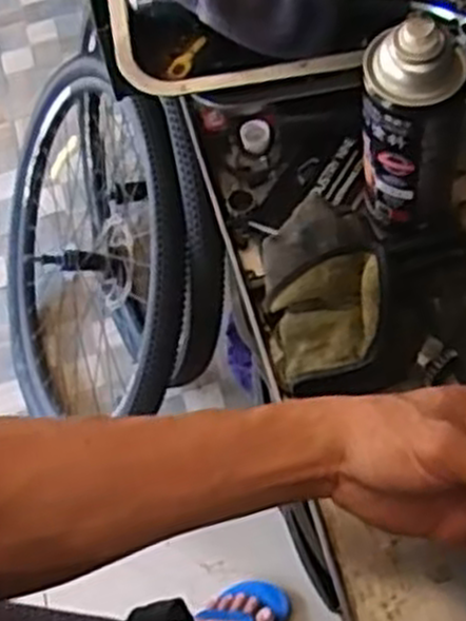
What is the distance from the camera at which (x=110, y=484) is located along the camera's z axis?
0.409 metres

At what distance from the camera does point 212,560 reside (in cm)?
136.7

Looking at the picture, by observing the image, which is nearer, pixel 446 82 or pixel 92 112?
pixel 446 82

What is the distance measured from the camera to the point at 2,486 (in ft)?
1.295

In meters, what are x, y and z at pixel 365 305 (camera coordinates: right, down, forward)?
(0.086, -0.003, 0.529)

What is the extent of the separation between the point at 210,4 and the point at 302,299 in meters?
0.215

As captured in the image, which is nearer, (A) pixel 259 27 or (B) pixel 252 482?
(B) pixel 252 482

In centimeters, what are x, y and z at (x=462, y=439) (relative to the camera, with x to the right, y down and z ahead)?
(11.0, 6.2, 38.7)

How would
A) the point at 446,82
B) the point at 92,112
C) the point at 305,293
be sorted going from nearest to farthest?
1. the point at 446,82
2. the point at 305,293
3. the point at 92,112

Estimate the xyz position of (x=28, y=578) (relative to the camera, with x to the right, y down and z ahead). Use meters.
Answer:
(-0.095, 0.127, 0.411)

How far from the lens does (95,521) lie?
0.409 meters

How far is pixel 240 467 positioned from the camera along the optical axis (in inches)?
16.43

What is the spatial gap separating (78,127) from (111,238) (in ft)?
0.667

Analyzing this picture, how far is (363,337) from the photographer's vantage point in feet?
1.724

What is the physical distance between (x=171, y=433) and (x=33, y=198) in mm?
1218

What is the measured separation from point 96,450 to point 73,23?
172.3 centimetres

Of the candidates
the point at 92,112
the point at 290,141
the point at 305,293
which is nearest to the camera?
the point at 305,293

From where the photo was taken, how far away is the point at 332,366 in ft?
1.778

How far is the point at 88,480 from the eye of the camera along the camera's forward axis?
40.7 centimetres

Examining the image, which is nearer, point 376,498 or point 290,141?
point 376,498

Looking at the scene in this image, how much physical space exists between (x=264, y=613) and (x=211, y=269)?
1.812 feet

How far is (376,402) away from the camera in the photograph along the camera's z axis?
42.1cm
